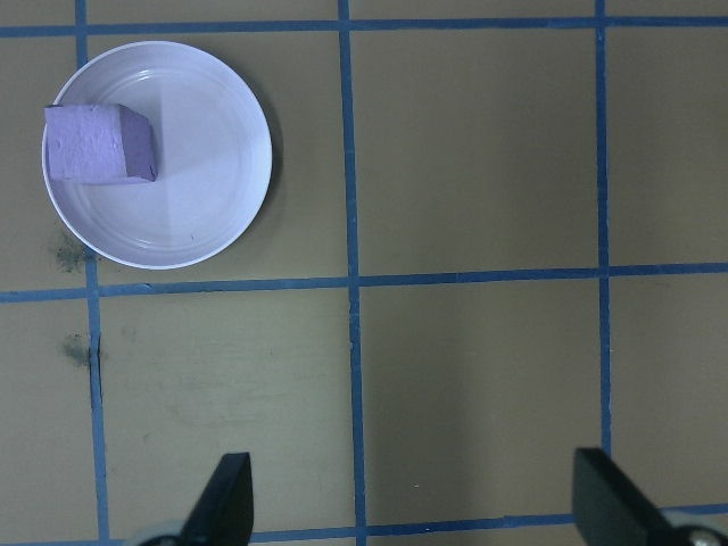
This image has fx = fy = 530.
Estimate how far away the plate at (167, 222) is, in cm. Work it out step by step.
Physical size ≈ 19.8 cm
Opposite edges: (156, 41), (156, 269)
Apparent size = 269 - 41 = 228 px
Distance from the camera = focal length × physical size / apparent size = 530 × 19.8 / 228 = 46.0 cm
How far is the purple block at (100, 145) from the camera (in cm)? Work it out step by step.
Physical size ≈ 6.2 cm
Opposite edges: (100, 105), (100, 183)
Apparent size = 183 - 105 = 78 px
Distance from the camera = focal length × physical size / apparent size = 530 × 6.2 / 78 = 42.1 cm
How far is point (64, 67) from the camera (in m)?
0.478
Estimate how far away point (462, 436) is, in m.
0.500
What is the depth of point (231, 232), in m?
0.469
